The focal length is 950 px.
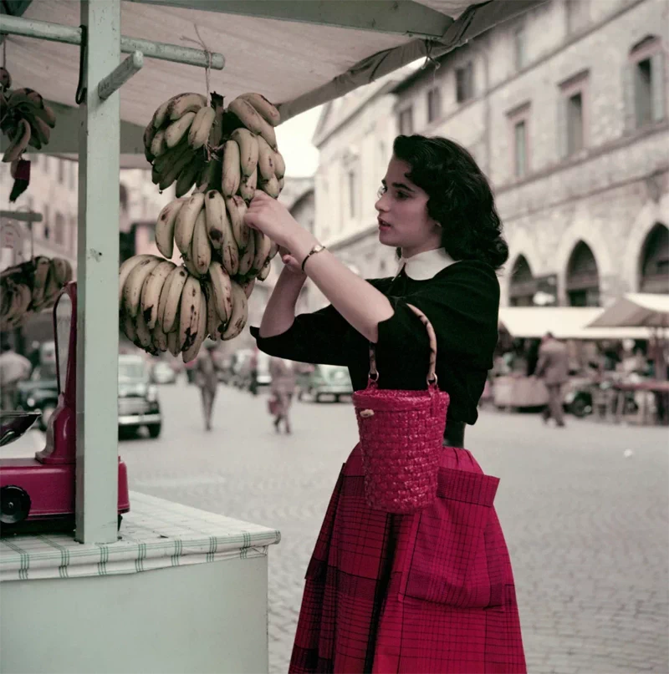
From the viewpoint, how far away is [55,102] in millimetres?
4711

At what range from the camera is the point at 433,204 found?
2.31 metres

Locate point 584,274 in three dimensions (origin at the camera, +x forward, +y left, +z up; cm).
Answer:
(2375, -625, 156)

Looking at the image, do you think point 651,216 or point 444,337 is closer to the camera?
point 444,337

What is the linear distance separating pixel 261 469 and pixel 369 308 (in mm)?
9867

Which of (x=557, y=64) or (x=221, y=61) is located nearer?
(x=221, y=61)

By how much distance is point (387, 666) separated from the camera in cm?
206

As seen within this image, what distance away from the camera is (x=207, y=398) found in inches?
716

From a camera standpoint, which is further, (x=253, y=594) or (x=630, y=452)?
(x=630, y=452)

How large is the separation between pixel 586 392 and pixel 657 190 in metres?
4.85

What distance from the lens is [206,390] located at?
1811 centimetres

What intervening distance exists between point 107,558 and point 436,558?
0.80 meters

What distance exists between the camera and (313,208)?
5162 cm

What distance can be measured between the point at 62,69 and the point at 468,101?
2647cm

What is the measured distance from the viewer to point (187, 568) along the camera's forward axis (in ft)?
7.91

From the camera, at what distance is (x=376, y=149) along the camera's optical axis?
3697 centimetres

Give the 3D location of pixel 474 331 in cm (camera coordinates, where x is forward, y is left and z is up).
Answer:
(215, -32, 1)

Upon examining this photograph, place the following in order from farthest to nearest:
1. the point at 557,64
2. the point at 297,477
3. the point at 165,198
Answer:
the point at 165,198 > the point at 557,64 > the point at 297,477

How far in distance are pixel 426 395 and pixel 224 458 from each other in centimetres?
1127

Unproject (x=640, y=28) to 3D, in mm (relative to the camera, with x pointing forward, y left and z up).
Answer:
(20828, -6686, 6750)

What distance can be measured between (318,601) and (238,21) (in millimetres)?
2024

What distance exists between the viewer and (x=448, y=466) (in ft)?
7.22

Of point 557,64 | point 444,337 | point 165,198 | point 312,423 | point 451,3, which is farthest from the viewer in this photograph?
point 165,198
